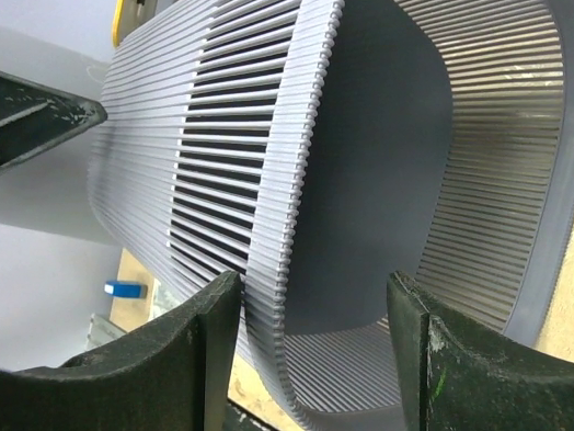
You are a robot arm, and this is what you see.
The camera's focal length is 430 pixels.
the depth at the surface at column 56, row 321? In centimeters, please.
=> 74.5 cm
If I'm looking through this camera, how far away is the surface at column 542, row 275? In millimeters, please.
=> 276 mm
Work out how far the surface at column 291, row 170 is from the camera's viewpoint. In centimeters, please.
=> 13.1 cm
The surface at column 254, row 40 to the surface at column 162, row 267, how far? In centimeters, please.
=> 11.3 cm
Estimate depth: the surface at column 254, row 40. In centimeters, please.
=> 16.3 cm
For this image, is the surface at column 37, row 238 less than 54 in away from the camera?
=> yes
